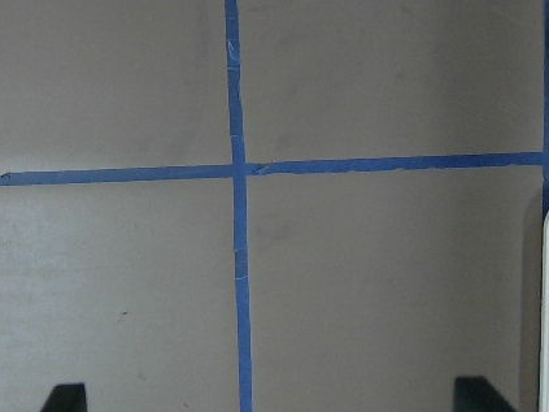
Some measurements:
Prompt: So how far away from us is pixel x=64, y=399 in this picture? Roughly is fine.
Response: 13 centimeters

Prompt: How far off is pixel x=283, y=53 from whoever took this picture? Roughly is fine.
Response: 45 centimeters

Prompt: I need the actual distance from pixel x=283, y=53 to pixel x=530, y=141, not the on-screen one. Roughly is fine.
Response: 20 centimeters

Prompt: What's the as-the-crow-flies distance from pixel x=160, y=43 to pixel x=64, y=399? Roughly is fine.
Response: 35 centimeters

